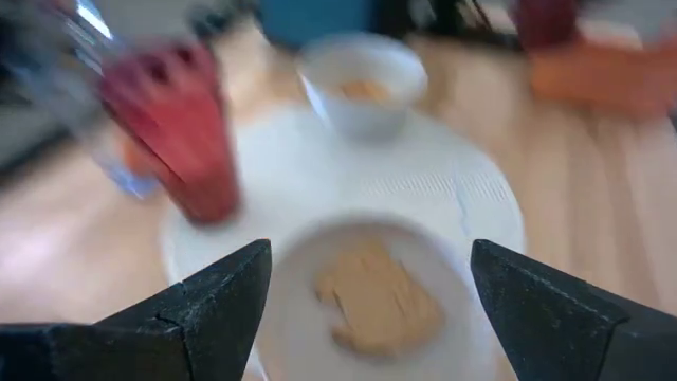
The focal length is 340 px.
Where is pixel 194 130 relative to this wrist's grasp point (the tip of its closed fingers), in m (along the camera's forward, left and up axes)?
(0.137, 0.116, 0.064)

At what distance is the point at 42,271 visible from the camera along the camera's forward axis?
309 mm

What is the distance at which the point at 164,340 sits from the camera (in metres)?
0.053

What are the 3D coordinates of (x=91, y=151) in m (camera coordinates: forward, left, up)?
(0.321, 0.237, 0.040)

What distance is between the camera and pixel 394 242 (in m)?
0.320

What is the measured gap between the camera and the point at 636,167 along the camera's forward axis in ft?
1.340

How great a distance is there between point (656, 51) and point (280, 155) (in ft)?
1.850

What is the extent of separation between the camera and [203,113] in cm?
24.3

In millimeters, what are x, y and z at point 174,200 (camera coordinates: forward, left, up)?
(302, 148, -6)

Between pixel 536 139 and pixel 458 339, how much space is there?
30.4 cm

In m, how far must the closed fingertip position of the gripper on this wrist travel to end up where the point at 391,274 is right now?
0.198

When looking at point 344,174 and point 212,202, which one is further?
point 344,174

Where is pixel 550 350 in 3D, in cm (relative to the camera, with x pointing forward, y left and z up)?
(7.2, -4.5, -3.4)

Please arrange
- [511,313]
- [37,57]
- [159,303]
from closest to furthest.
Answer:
[159,303]
[511,313]
[37,57]

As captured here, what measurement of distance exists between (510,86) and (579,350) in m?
0.550

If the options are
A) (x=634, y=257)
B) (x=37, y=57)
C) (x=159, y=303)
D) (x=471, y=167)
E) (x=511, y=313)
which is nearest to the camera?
(x=159, y=303)

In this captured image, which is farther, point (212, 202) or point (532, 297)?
point (212, 202)

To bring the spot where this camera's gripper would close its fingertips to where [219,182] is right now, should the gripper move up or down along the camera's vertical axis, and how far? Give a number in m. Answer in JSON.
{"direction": "up", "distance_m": 0.029}

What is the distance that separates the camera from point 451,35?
62.4 cm

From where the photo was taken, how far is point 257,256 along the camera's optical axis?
0.091 meters

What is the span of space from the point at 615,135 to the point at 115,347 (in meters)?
0.572

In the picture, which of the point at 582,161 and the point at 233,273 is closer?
the point at 233,273

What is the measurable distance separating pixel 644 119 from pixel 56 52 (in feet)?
2.247

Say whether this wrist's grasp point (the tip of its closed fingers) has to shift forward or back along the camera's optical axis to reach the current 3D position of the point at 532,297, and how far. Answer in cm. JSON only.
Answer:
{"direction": "back", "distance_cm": 3.2}

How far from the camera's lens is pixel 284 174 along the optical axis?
15.50 inches

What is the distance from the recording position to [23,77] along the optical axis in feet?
0.867
